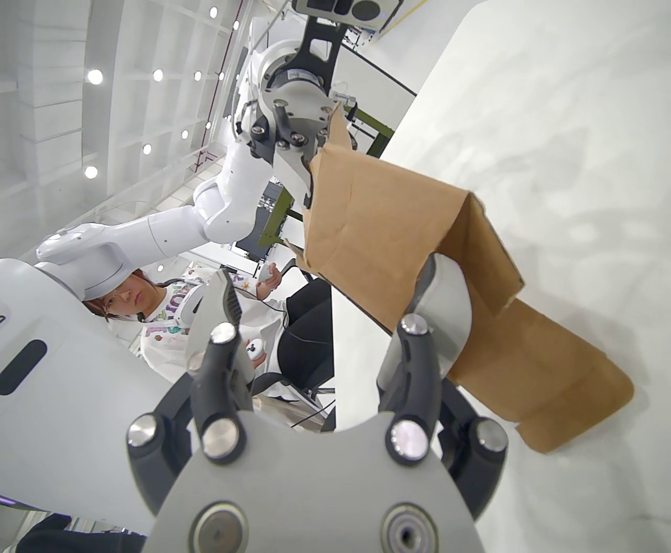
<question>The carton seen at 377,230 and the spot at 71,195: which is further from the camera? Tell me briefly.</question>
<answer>The spot at 71,195 is the farther one.</answer>
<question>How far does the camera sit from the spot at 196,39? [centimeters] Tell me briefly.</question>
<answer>Depth: 430.2 cm.</answer>
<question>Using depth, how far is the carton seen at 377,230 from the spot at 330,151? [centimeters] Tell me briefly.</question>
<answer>Approximately 5.2 cm.</answer>
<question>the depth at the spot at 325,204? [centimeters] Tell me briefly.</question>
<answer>Its depth is about 14.5 cm.</answer>
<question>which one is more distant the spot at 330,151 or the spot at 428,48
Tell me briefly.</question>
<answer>The spot at 428,48 is more distant.</answer>
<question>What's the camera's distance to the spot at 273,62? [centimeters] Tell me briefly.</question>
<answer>About 22.7 cm.</answer>
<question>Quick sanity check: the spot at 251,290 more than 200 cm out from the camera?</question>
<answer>No</answer>
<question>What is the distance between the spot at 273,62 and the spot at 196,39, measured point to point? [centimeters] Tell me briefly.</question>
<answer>That's roughly 610.7 cm.</answer>
